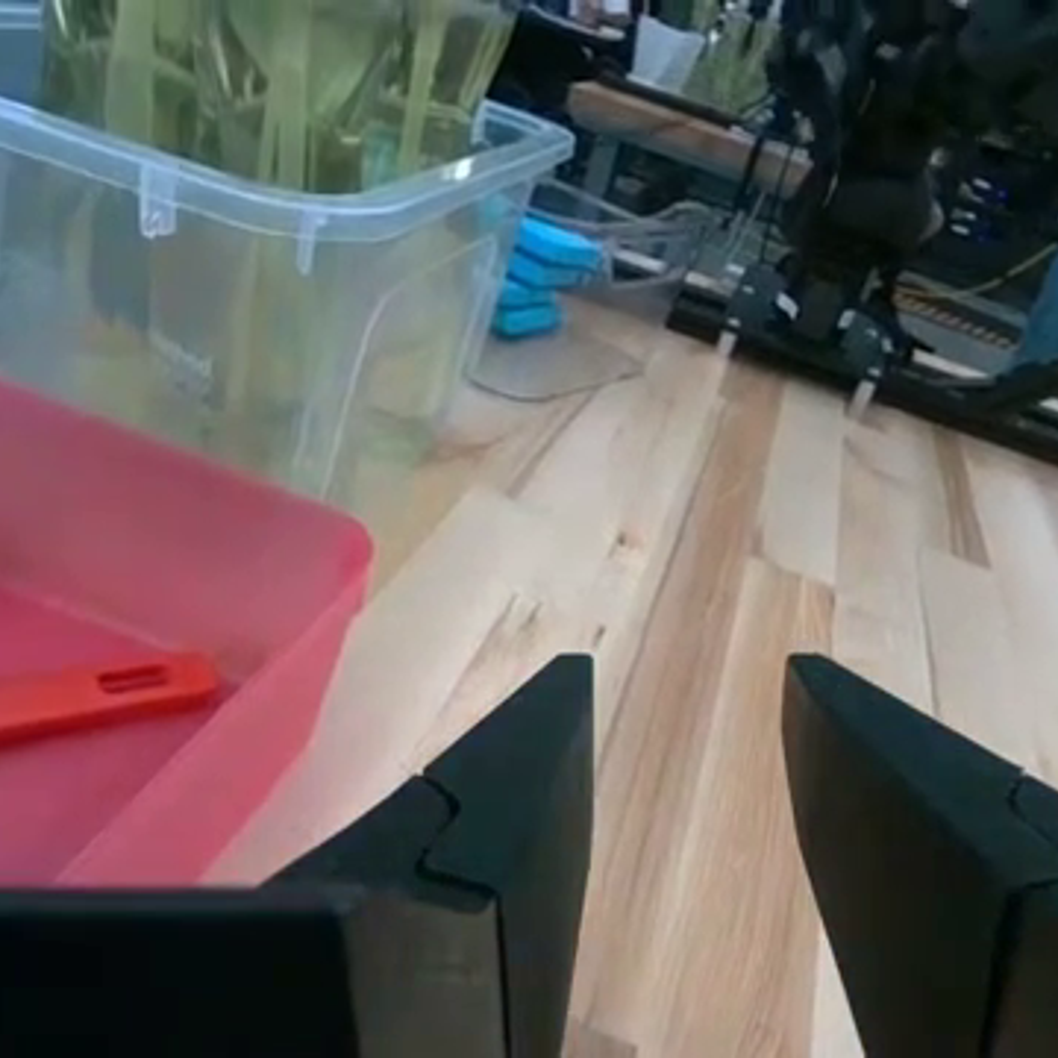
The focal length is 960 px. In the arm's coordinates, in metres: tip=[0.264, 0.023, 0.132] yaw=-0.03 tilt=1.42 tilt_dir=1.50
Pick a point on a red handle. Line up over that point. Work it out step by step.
Red handle: pixel (30, 706)
Where the gripper would land: below the image
Gap right in the image ~ -0.145 m
Gap up in the image ~ 0.121 m
Image right, in the arm's axes = (cos(yaw), sin(yaw)) = (cos(-0.03), sin(-0.03)) = (1.000, -0.030)
Image up, in the arm's axes = (-sin(yaw), cos(yaw)) = (0.030, 1.000)
Move = gap right * image right + gap up * image up = -0.145 * (1.000, -0.030) + 0.121 * (0.030, 1.000) = (-0.141, 0.125) m
New position = tip + move = (0.264, 0.023) + (-0.141, 0.125) = (0.123, 0.148) m
Distance to move = sqrt((-0.141)**2 + 0.125**2) = 0.188 m
Lined up before the move (within 0.02 m)? 0.188 >= 0.02, so no
